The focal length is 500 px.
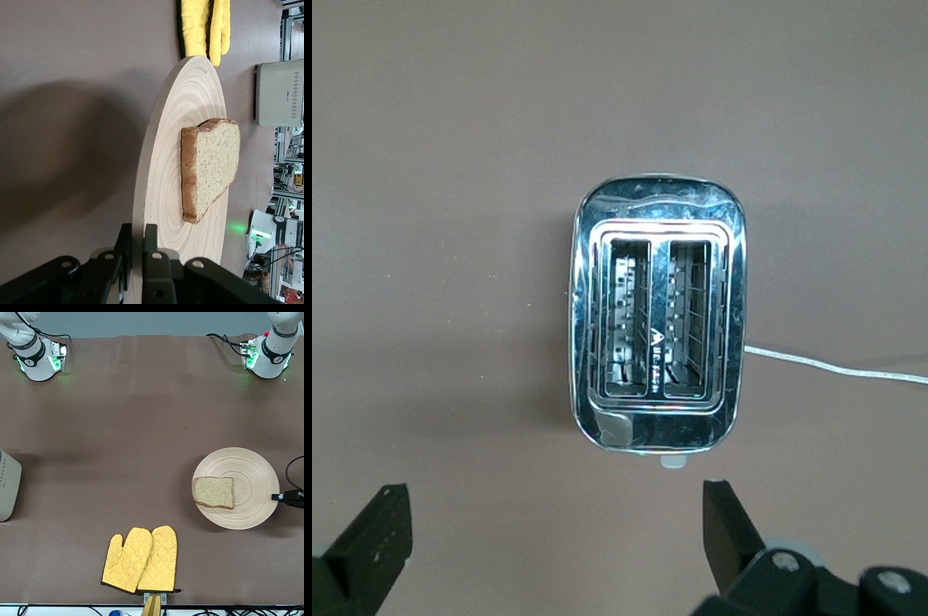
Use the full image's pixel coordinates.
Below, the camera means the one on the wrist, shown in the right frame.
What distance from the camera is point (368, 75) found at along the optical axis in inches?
23.20

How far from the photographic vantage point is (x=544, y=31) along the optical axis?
593mm

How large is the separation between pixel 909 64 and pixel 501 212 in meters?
0.520

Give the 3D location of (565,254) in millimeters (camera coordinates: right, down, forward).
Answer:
(-68, -66, 613)

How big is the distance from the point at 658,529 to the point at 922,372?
1.265ft

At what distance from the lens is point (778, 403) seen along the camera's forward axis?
636mm

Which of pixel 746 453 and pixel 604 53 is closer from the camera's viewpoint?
pixel 604 53

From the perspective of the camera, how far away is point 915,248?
62.6cm

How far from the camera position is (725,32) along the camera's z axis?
59.9 cm

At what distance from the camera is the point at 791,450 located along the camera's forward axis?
2.103 ft

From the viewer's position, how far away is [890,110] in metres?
0.612

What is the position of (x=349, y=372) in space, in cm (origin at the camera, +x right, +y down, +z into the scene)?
(-34.7, 8.3, 61.5)

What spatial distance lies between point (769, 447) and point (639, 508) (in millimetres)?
183

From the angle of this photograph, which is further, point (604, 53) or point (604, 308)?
point (604, 53)

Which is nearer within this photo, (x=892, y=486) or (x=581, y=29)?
(x=581, y=29)

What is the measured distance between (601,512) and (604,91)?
528 millimetres

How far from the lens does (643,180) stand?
1.436 ft
